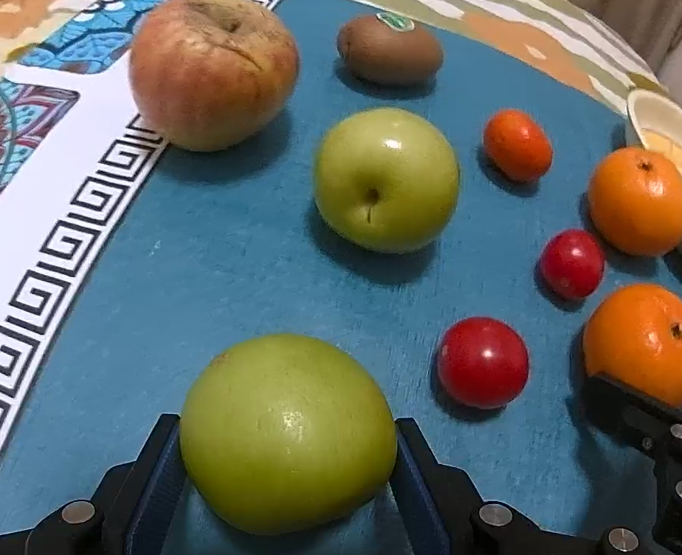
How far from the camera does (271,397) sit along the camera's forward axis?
0.090 metres

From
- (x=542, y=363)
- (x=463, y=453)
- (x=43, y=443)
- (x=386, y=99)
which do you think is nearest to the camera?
(x=43, y=443)

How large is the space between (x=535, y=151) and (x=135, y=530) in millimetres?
218

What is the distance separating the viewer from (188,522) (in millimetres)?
114

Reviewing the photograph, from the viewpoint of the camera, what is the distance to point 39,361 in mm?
127

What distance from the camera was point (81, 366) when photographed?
5.16 inches

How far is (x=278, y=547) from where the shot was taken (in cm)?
11.6

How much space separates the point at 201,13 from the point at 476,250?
14.9 cm

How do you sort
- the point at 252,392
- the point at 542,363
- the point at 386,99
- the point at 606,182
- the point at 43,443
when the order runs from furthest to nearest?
the point at 386,99 > the point at 606,182 > the point at 542,363 > the point at 43,443 > the point at 252,392

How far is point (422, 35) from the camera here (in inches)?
8.85

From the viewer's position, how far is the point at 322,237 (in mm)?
179

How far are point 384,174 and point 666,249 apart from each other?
162 mm

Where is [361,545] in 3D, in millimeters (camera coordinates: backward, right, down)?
(-121, 8, 81)

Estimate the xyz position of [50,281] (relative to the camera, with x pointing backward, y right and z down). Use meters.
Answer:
(-0.143, -0.106, 0.000)

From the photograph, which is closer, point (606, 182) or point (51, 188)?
point (51, 188)

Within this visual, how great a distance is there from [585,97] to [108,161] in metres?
0.352

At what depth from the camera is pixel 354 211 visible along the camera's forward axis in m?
0.154

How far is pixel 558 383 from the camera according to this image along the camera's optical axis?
167mm

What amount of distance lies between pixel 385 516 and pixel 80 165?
18.6 cm

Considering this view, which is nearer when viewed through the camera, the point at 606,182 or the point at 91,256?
the point at 91,256

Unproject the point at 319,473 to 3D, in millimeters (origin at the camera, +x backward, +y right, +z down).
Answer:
(-85, -4, 39)

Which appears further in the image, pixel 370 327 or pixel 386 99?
pixel 386 99

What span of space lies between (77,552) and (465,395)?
0.120 meters
